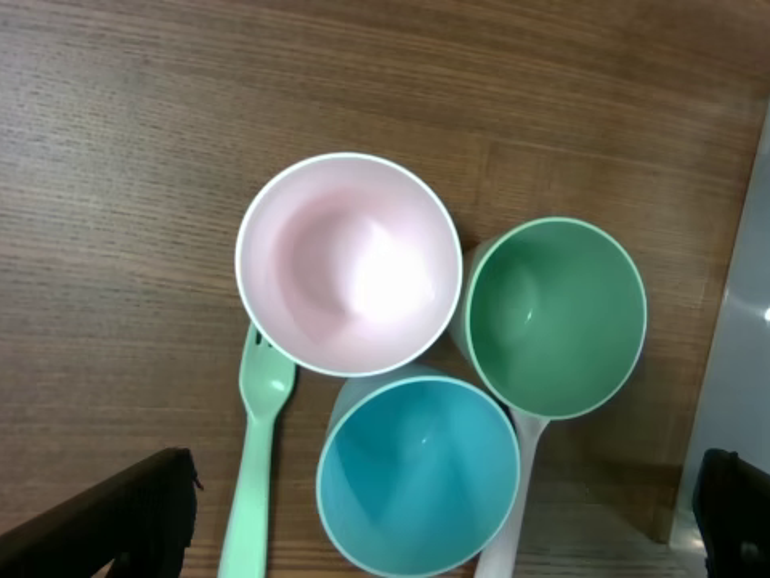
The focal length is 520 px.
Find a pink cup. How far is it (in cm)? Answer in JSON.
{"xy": [348, 251], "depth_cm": 25.5}
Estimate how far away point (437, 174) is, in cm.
26.6
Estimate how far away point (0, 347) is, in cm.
22.4
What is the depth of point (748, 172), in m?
0.312
